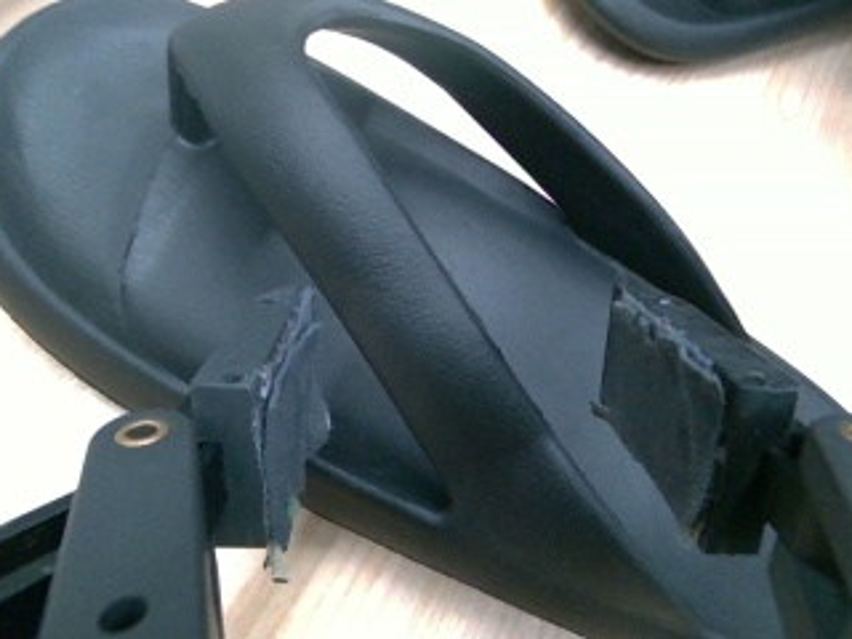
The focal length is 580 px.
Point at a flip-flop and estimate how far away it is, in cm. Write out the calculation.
Location: (179, 187)
Edges: (309, 470), (526, 82)
Size in the image = √((526 − 309)² + (470 − 82)²) = 445 px
Real size ≈ 10.7 cm
Distance = focal length × real size / size in the image = 580 × 10.7 / 445 = 13.9 cm
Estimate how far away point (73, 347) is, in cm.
13.1
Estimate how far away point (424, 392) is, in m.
0.115
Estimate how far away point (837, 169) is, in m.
0.250
